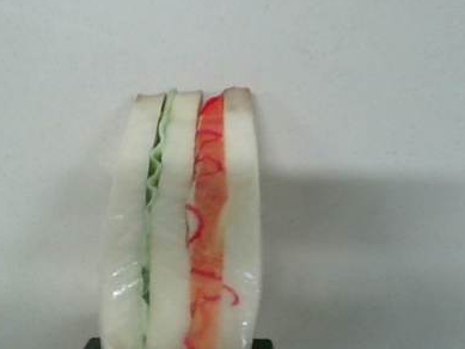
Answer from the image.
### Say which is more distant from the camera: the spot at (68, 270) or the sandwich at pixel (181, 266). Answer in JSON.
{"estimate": "spot at (68, 270)"}

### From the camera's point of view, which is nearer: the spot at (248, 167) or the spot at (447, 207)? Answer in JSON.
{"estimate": "spot at (248, 167)"}

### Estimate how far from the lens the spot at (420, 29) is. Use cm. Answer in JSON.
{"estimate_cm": 19.3}

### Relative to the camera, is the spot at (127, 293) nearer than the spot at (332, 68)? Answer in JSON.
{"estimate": true}

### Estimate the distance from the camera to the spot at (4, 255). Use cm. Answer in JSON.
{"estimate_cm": 20.0}

